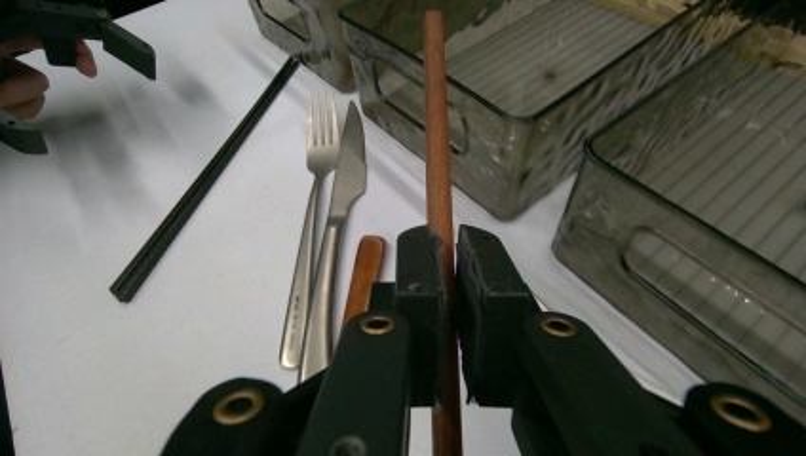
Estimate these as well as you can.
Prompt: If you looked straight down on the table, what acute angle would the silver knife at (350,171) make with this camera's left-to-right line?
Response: Approx. 88°

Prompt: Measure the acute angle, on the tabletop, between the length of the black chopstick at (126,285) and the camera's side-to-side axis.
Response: Approx. 71°

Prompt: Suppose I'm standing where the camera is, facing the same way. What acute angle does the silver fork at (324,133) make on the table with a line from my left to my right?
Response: Approx. 86°

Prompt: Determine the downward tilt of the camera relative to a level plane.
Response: Approx. 54°

